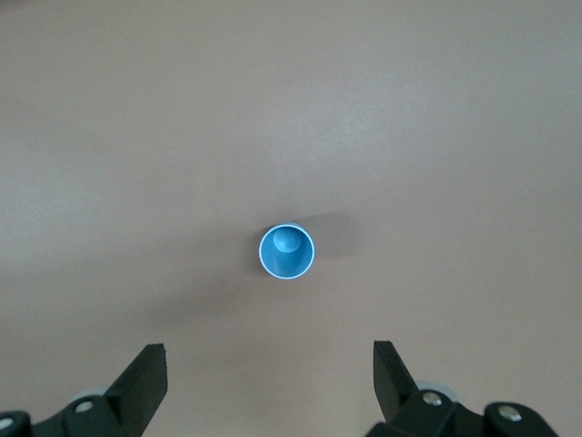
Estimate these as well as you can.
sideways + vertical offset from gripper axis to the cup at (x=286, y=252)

Right: 0.004 metres and down: 0.044 metres.

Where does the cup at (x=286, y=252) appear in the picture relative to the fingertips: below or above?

Above.

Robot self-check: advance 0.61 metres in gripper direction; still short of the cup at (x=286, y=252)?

No.

